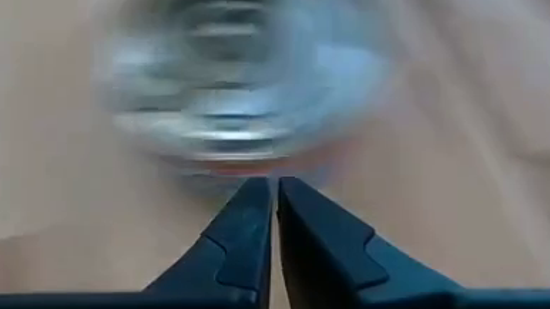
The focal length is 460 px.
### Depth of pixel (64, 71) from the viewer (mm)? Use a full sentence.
Pixel (64, 71) has a depth from the camera of 185 millimetres.

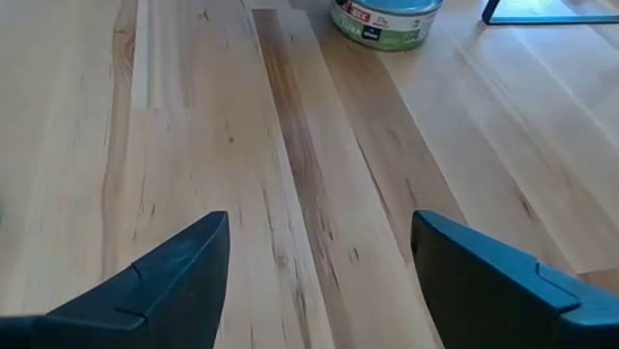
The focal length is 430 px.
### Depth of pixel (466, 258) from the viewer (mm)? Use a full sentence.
Pixel (466, 258) has a depth from the camera of 82 millimetres.

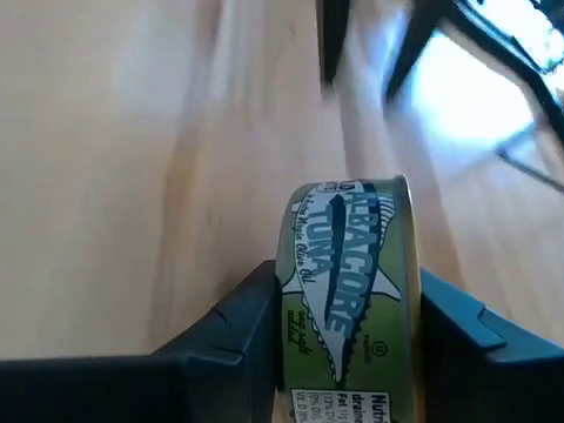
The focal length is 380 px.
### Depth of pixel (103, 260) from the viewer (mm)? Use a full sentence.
Pixel (103, 260) has a depth from the camera of 130 millimetres.

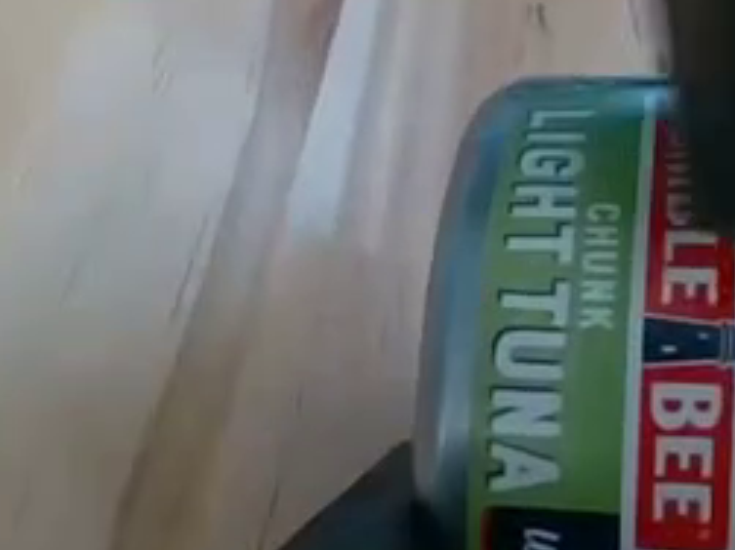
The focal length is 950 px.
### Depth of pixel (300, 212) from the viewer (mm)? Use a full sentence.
Pixel (300, 212) has a depth from the camera of 166 millimetres.

